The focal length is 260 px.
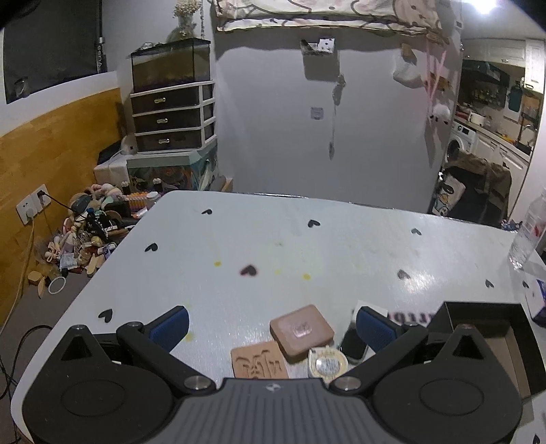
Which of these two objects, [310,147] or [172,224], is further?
[310,147]

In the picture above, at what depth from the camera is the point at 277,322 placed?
342 mm

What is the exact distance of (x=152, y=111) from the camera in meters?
0.843

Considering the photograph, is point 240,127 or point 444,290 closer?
point 444,290

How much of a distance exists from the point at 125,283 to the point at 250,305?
23.4 cm

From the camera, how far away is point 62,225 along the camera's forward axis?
2.468 ft

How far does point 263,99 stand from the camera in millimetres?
984

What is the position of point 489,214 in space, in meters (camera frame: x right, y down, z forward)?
(1.141, -0.184, 0.968)

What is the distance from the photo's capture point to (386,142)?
1.013m

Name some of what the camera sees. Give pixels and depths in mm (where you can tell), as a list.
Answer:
- black open box (485, 313): 297 mm
- round tape measure (327, 364): 290 mm
- white charger (358, 306)
- square wooden block (302, 332): 329 mm
- carved wooden tile (258, 363): 290 mm
- dark smartwatch (353, 346): 314 mm

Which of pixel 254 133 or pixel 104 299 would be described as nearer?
pixel 104 299

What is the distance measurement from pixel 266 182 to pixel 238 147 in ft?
0.739

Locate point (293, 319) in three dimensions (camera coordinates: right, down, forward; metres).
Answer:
(0.030, 0.098, 0.345)

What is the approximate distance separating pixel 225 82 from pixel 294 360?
111.7 cm

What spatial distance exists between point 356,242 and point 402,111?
0.824 metres

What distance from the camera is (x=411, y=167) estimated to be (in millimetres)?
1057

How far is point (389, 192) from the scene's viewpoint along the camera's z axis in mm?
1159

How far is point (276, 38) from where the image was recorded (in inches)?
30.98
